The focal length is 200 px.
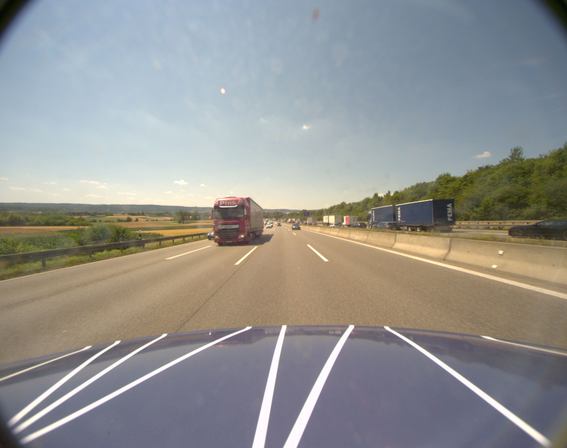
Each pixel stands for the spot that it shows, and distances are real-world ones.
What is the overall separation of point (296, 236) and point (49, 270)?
62.3ft

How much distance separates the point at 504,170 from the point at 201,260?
177 feet

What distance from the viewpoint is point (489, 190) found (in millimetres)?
38076

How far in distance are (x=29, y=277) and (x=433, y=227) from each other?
105 feet

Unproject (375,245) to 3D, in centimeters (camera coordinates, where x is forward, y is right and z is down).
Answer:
(1249, 571, 124)

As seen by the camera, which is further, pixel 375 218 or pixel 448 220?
pixel 375 218

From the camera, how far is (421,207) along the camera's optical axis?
25.4 m

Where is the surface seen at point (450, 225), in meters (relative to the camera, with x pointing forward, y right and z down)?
(23.34, 19.50, -0.06)

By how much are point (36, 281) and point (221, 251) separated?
742 centimetres

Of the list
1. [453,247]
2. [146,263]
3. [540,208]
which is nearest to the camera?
[453,247]

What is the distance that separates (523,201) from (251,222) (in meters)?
44.4

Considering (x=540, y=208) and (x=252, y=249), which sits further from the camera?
(x=540, y=208)

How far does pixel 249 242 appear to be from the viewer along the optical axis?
59.1 feet

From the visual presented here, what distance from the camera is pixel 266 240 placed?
66.4ft

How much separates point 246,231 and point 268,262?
759 cm

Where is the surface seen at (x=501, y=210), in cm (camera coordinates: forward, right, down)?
(3345, 3644, -256)

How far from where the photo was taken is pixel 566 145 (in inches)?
1135

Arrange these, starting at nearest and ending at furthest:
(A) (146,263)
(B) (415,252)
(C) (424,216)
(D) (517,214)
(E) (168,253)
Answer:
(B) (415,252) → (A) (146,263) → (E) (168,253) → (C) (424,216) → (D) (517,214)

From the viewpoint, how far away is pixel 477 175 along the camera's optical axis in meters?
50.1

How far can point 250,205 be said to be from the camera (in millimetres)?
18016

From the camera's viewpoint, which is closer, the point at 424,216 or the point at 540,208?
the point at 424,216

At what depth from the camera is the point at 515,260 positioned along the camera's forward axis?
5145mm

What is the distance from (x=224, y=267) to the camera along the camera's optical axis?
26.3ft
